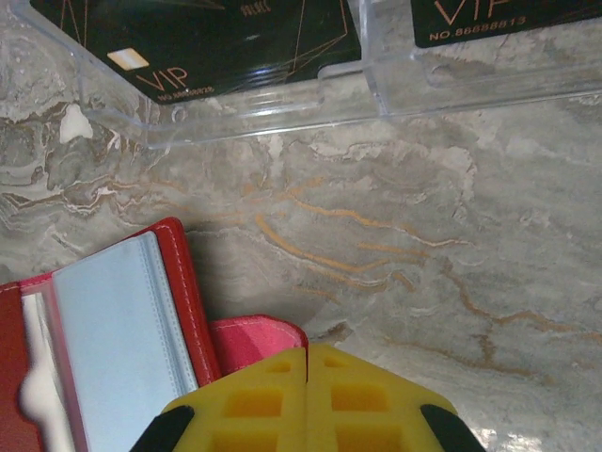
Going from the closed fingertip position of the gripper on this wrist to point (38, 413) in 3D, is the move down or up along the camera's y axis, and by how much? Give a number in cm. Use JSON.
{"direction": "down", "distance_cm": 4.6}

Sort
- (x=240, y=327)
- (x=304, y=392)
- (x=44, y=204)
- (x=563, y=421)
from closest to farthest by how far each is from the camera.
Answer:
(x=304, y=392), (x=563, y=421), (x=240, y=327), (x=44, y=204)

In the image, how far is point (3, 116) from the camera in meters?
0.19

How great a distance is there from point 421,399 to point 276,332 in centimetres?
7.1

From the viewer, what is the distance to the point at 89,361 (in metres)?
0.15

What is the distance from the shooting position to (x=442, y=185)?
114mm

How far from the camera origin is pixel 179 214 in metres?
0.15

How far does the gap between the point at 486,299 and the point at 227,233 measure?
0.09 metres

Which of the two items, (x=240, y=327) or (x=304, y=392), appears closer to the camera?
(x=304, y=392)

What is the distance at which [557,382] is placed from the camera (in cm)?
10.3

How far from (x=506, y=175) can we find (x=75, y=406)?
18.4cm

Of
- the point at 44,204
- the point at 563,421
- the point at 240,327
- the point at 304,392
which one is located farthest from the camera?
the point at 44,204

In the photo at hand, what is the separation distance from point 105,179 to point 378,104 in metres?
0.12

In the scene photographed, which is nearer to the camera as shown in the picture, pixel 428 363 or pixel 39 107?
pixel 428 363

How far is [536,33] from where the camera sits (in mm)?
105

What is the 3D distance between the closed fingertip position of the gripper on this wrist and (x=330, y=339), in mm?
35

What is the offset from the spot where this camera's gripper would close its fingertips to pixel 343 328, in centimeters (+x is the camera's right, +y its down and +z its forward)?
(1.3, -0.1, 3.2)

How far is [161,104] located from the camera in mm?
152

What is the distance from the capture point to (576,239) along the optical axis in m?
0.10

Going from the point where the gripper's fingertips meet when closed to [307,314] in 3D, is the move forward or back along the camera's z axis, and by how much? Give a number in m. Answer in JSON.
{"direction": "forward", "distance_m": 0.037}

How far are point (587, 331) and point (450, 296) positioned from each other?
3.6cm

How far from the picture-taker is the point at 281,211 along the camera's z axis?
133 mm

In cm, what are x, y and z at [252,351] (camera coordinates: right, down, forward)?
(-1.8, 4.5, 13.2)

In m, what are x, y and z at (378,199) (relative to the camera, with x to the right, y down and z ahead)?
(0.025, -0.009, 0.121)

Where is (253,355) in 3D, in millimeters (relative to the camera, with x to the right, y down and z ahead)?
(-18, 47, 132)

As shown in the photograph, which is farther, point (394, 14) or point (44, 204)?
point (44, 204)
